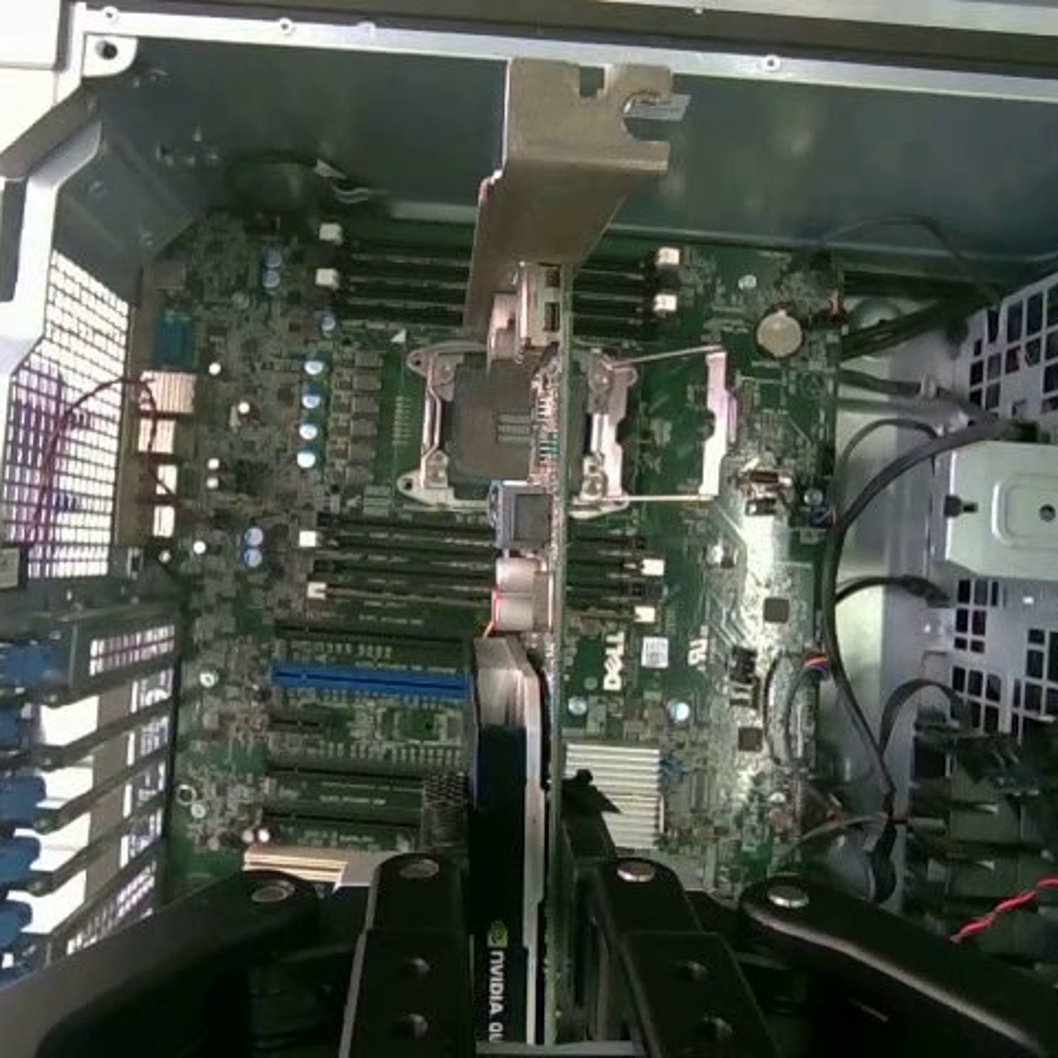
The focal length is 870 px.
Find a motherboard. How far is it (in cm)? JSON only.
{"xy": [338, 505], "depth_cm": 38.8}
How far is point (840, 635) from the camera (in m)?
0.40
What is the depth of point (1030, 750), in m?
0.31
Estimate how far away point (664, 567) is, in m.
0.39
